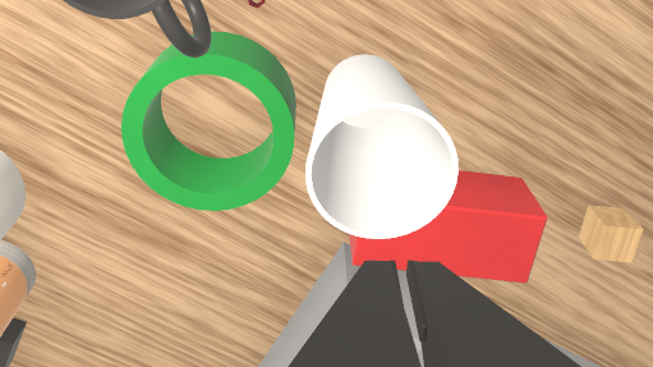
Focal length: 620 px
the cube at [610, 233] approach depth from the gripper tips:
237 millimeters.
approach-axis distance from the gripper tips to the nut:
260 millimeters.
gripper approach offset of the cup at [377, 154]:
225 millimeters.
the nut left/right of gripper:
Left.
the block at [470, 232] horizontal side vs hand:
Right.
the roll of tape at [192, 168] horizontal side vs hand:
Left.
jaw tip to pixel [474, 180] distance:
288 millimeters.
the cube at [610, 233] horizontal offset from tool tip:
Right by 177 millimeters.
